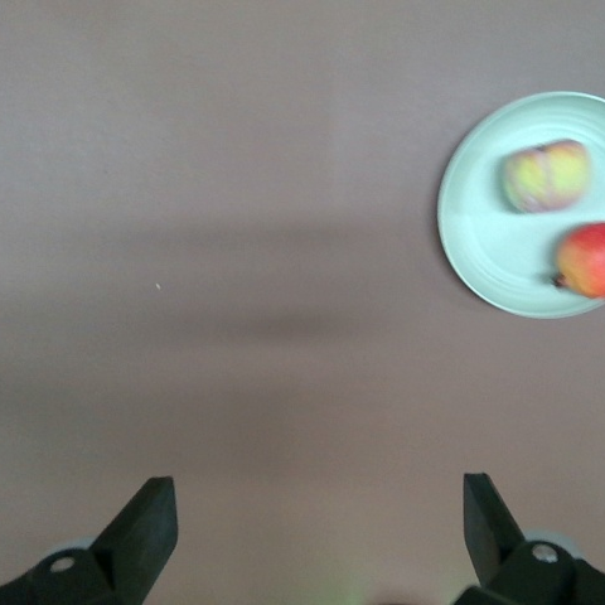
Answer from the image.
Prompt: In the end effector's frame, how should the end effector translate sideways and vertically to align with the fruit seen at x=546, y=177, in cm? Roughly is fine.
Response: The alignment correction needed for the fruit seen at x=546, y=177 in the gripper's own frame is 19 cm to the right and 14 cm up.

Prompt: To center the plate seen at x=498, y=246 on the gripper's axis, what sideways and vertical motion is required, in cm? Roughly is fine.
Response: Move 17 cm to the right and 8 cm up.

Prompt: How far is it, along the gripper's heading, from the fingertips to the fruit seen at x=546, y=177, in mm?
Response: Roughly 292 mm.

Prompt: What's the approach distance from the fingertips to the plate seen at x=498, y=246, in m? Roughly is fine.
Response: 0.37 m or so.

